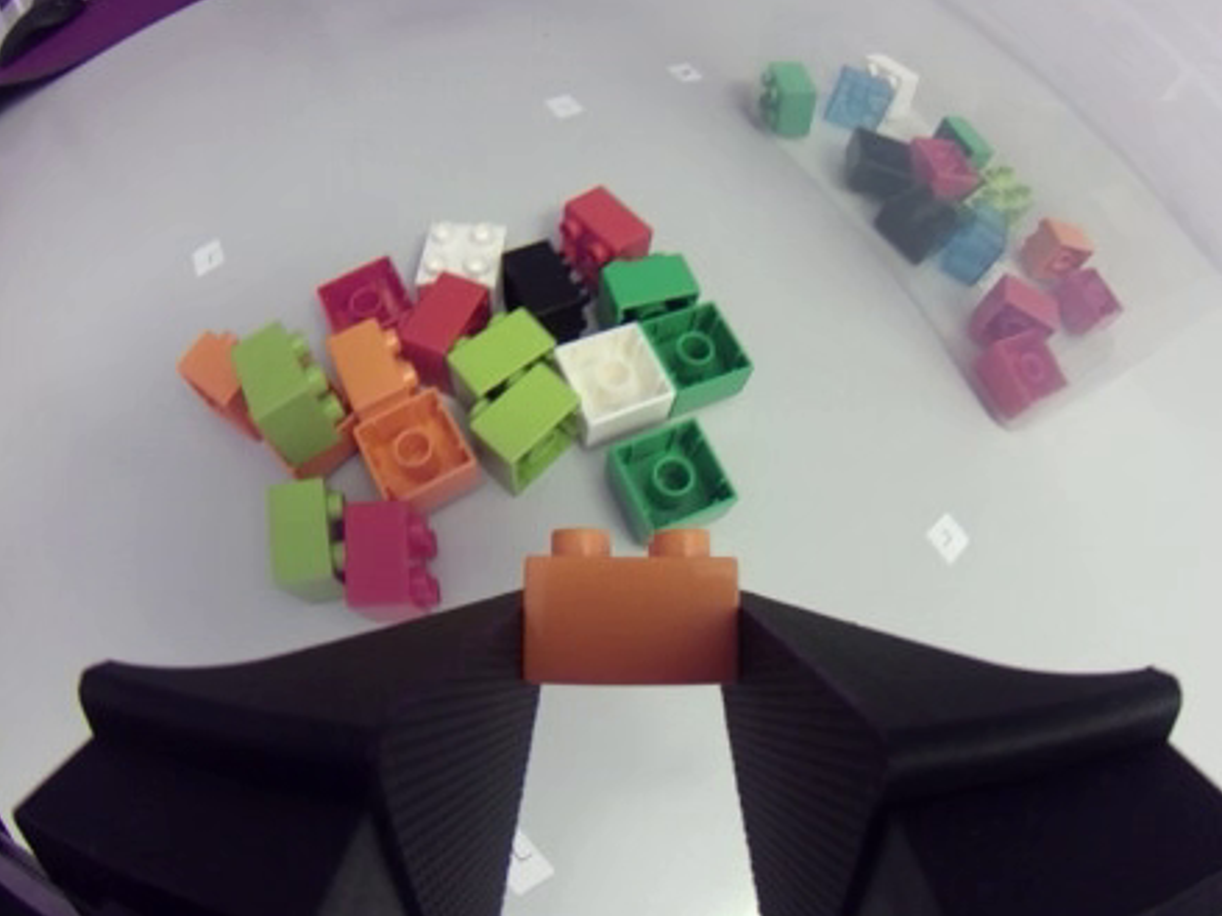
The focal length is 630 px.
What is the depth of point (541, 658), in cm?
9.0
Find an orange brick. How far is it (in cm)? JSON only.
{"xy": [630, 608], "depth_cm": 8.8}
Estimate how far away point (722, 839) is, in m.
0.17
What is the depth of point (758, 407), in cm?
24.0
